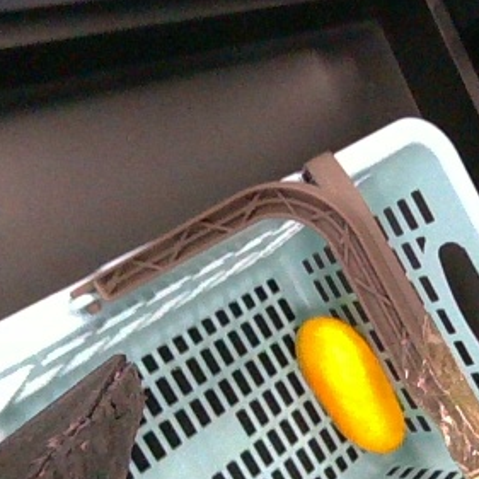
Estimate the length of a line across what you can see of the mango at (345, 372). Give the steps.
Physical size ≈ 12.6 cm
Opposite edges: (312, 318), (393, 452)
Size in pixels = sqrt((393 - 312)^2 + (452 - 318)^2) = 157 px
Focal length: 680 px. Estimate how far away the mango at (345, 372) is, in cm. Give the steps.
Depth = focal length * physical size / size in pixels = 680 * 12.6 / 157 = 54.6 cm
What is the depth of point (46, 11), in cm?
46.3
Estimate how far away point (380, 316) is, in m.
0.24
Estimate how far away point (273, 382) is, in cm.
55.9
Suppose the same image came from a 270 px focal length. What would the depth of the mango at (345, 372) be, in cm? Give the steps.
Depth = focal length * physical size / size in pixels = 270 * 12.6 / 157 = 21.7 cm
